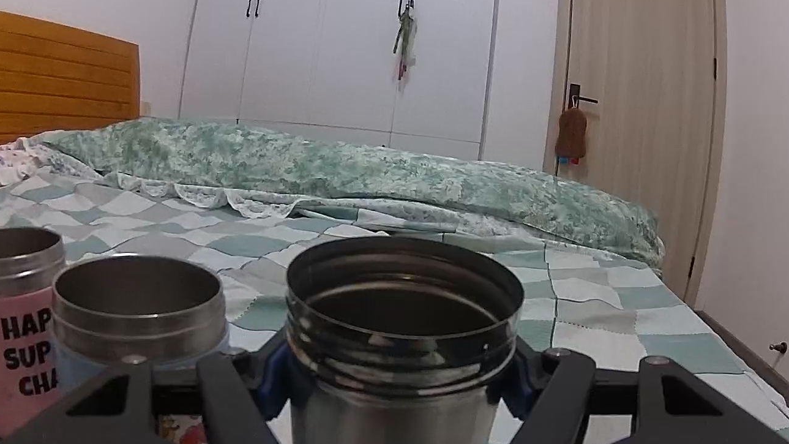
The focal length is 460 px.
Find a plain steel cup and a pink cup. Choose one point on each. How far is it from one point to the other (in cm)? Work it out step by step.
Plain steel cup: at (369, 385), depth ≈ 9.6 cm
Pink cup: at (8, 274), depth ≈ 15.5 cm
Offset in the image plane ≈ 17.8 cm
Depth offset = 15.5 − 9.6 = 5.9 cm
Straight-line distance = √(offset in the image plane² + depth offset²) = √(17.8² + 5.9²) = 18.8 cm
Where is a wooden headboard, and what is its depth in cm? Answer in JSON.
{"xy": [35, 73], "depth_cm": 128.9}
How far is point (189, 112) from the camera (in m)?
2.369
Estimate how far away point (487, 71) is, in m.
2.021
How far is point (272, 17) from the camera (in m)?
2.193
